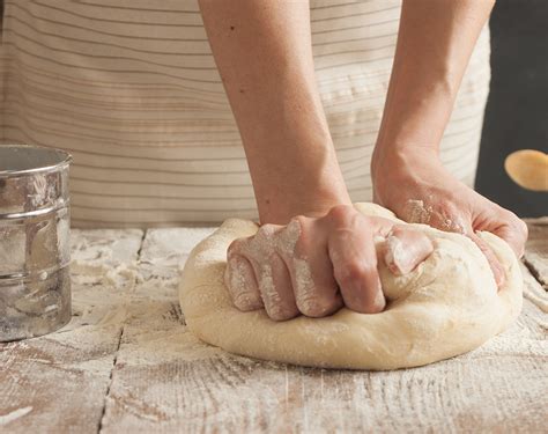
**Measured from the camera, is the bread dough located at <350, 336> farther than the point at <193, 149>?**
No.

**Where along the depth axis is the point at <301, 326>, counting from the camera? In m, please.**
1.144 m.

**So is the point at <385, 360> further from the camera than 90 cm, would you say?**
Yes.

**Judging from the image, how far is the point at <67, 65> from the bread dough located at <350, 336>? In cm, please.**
Around 64.5 cm, point to point.

